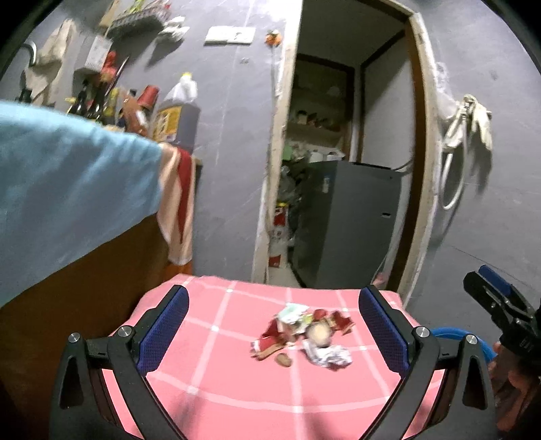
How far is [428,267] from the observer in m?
0.790

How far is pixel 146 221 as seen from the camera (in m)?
0.296

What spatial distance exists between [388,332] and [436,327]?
1.033 metres

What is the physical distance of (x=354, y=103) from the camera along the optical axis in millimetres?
1678

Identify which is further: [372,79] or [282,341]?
[372,79]

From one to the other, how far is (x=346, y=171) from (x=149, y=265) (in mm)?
999

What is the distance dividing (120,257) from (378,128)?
1795mm

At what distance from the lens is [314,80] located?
170.5 centimetres

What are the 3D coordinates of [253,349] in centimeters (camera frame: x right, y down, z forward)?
(-2.3, 15.2, 22.6)

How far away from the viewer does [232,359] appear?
0.203m

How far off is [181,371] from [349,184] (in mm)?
1084

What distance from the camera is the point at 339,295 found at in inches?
15.50

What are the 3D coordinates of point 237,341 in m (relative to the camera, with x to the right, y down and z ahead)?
(-0.044, 0.145, 0.235)

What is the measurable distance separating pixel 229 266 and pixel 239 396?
0.566 metres

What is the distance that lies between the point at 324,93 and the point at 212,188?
1.804m

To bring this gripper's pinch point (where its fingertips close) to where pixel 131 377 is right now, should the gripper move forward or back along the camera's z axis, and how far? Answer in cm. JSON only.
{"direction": "back", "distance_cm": 9.1}

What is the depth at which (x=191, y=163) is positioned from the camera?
18.01 inches

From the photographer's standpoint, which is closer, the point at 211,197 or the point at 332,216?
the point at 211,197

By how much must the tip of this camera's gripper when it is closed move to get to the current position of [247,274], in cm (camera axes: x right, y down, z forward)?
(-8.9, 13.0, 59.3)

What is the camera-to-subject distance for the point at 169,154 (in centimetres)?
33.6

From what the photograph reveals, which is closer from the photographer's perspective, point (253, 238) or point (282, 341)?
point (282, 341)

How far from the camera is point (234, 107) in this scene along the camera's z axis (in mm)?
580

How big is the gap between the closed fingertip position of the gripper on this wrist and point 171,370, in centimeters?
15.3

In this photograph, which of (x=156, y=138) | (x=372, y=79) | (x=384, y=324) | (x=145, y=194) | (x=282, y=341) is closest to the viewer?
(x=384, y=324)

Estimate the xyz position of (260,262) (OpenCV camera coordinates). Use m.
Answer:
(-0.042, 0.122, 0.720)

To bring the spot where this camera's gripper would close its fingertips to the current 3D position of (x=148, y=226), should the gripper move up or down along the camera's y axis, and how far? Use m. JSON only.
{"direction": "up", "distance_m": 0.038}

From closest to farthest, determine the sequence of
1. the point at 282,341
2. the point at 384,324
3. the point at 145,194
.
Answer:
1. the point at 384,324
2. the point at 282,341
3. the point at 145,194
